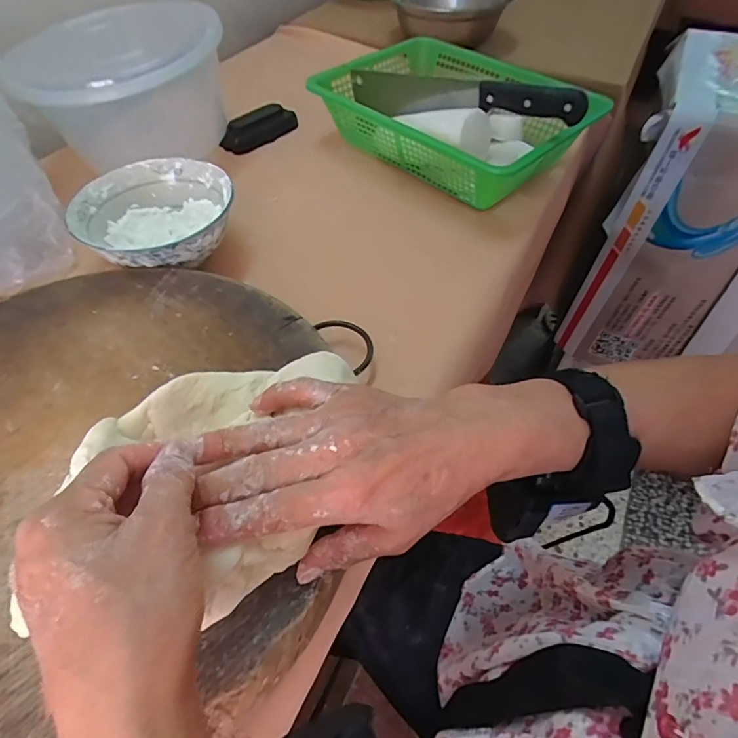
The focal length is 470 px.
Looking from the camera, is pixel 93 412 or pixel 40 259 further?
pixel 40 259

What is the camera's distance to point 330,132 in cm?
62.3

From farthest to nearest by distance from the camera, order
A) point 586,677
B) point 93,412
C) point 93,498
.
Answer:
point 93,412 > point 586,677 > point 93,498

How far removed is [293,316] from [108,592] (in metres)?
0.252

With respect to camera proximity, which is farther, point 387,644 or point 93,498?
point 387,644

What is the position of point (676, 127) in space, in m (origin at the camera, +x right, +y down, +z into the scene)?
(0.380, -0.298, 0.584)

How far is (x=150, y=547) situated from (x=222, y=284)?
0.900 ft

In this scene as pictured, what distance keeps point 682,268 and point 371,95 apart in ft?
1.685

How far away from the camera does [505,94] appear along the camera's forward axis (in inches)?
19.14

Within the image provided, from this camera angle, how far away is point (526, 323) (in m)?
1.367

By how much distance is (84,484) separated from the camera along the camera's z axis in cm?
18.7

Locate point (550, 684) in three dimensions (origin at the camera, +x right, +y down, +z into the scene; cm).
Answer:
(10.3, 17.9, 26.8)

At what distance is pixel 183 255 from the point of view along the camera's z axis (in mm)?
417

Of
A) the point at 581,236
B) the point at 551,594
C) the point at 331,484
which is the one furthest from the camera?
the point at 581,236

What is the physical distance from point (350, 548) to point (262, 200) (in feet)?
1.575

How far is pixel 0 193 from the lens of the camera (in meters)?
0.427

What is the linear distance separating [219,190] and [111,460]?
349 mm

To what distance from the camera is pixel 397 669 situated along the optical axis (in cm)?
45.1

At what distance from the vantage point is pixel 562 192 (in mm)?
612

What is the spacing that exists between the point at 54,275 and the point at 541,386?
1.502 feet

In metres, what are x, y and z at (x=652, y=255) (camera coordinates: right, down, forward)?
(0.422, -0.169, 0.704)

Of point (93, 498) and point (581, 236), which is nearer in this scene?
point (93, 498)

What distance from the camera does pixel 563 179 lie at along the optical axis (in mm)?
595
